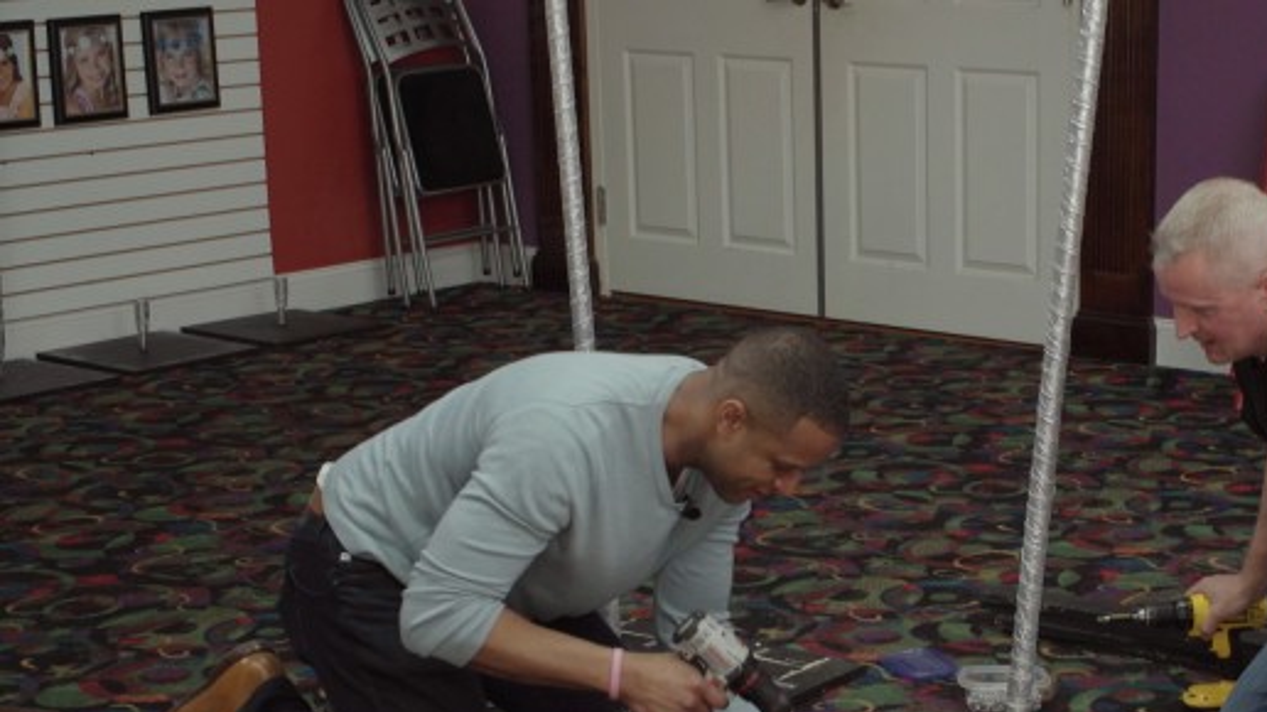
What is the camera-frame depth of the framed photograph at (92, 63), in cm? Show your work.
Edge pixels: (83, 16), (92, 122)
Actual size across the line of sight ≈ 31.9 cm
Size in the image = √((92 − 83)² + (122 − 16)²) = 106 px
Focal length ≈ 2420 px
Distance = focal length × actual size / size in the image = 2420 × 31.9 / 106 = 728.3 cm
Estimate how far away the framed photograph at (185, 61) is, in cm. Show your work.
Edge pixels: (176, 9), (185, 112)
Actual size across the line of sight ≈ 32.1 cm
Size in the image = √((185 − 176)² + (112 − 9)²) = 103 px
Distance = focal length × actual size / size in the image = 2420 × 32.1 / 103 = 754.2 cm
